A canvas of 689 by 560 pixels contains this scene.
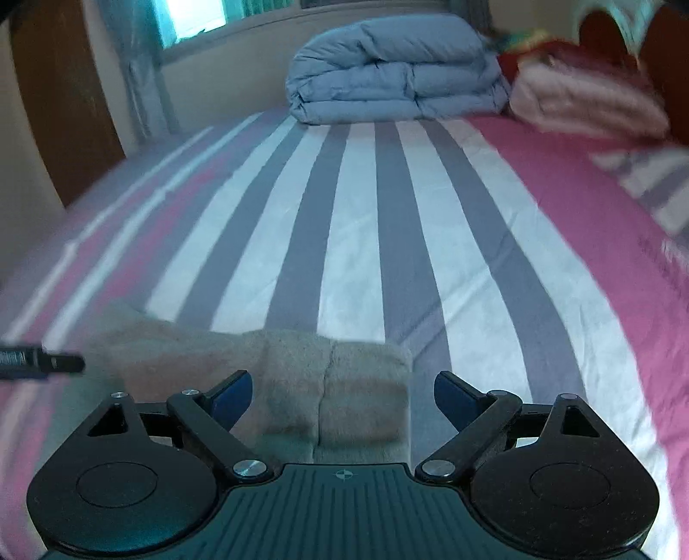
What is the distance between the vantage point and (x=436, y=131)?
0.56m

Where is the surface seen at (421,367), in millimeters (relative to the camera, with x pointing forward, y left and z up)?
(203, -50, -44)

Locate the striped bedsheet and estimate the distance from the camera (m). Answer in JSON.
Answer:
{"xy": [366, 215], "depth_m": 0.345}

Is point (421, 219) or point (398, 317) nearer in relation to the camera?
point (398, 317)

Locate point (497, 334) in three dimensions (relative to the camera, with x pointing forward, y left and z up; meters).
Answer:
(0.213, -0.109, -0.025)

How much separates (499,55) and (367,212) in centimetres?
67.4

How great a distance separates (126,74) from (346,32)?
1.59m

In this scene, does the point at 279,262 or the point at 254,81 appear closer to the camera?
the point at 279,262

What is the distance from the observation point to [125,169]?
82.5 centimetres

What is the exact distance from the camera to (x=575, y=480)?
44mm

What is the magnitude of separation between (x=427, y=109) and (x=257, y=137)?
42.8 cm

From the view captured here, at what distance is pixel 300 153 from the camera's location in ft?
1.78

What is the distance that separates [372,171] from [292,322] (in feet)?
0.93

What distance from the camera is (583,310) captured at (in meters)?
0.21

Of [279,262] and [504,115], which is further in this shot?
[504,115]

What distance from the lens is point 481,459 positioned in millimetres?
62

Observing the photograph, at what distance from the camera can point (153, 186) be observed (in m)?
0.58

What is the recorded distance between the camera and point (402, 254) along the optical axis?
0.947ft
